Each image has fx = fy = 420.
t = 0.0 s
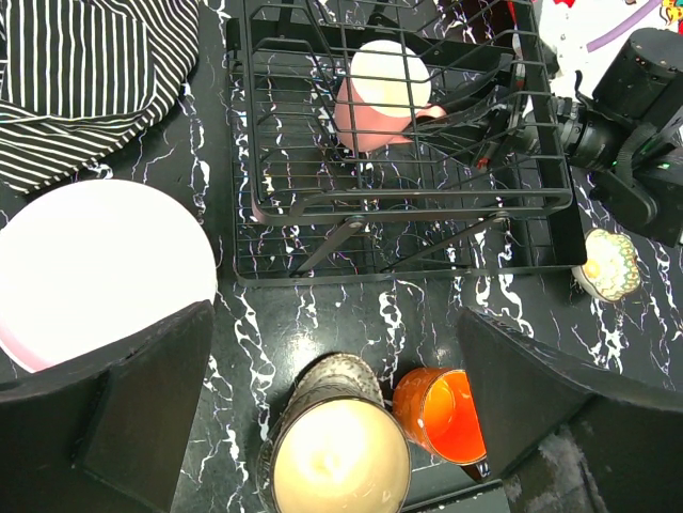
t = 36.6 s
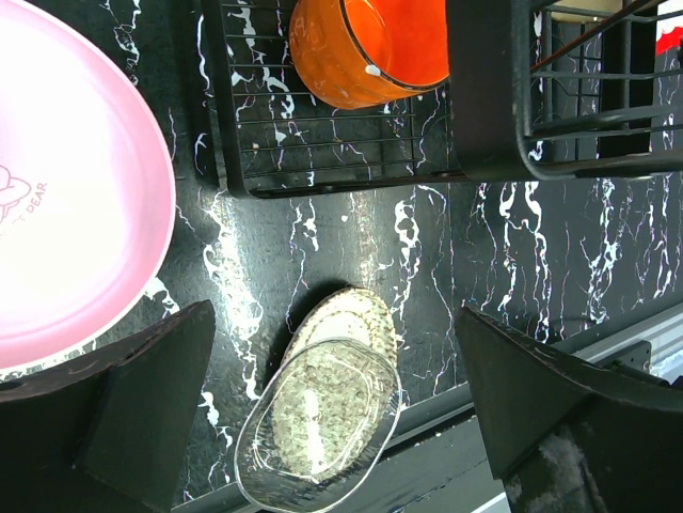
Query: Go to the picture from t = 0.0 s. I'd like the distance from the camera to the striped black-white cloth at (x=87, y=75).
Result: 0.400 m
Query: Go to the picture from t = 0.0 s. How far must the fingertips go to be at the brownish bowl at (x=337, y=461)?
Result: 0.329 m
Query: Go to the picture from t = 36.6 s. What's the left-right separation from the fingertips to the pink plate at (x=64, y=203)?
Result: left: 0.166 m
